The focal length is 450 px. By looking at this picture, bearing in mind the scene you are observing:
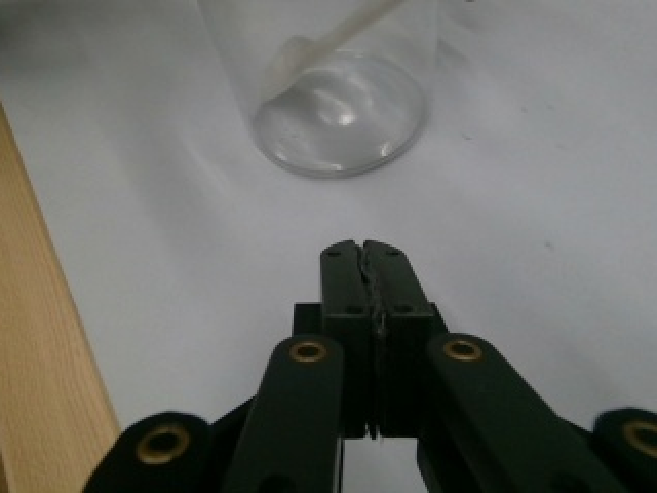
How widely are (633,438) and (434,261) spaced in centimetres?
10.0

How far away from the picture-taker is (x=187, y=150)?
190 mm

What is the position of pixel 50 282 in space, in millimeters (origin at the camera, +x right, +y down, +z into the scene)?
(-106, 14, 167)

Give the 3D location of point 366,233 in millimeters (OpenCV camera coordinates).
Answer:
(14, -5, 162)

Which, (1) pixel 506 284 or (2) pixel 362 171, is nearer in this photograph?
(1) pixel 506 284

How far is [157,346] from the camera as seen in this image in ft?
0.488

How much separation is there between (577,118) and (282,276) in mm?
131

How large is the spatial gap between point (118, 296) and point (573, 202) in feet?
0.545

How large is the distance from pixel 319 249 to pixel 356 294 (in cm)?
7.7

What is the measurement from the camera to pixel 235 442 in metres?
0.063

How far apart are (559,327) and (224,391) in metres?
0.105

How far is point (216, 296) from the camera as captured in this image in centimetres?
15.5

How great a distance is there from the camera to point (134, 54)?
0.229 metres

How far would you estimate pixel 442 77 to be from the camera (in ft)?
0.641

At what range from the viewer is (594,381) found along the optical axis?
129 mm

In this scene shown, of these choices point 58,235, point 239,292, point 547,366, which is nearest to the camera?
point 547,366

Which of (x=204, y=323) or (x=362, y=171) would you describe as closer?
(x=204, y=323)

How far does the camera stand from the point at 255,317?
0.150 m

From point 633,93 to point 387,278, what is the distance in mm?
158

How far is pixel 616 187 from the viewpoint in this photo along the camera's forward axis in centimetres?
15.9

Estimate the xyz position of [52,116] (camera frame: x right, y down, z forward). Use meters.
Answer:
(-0.134, -0.063, 0.212)

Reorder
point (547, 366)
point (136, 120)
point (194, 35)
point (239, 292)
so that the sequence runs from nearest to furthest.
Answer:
point (547, 366) < point (239, 292) < point (136, 120) < point (194, 35)

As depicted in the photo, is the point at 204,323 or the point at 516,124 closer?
the point at 204,323
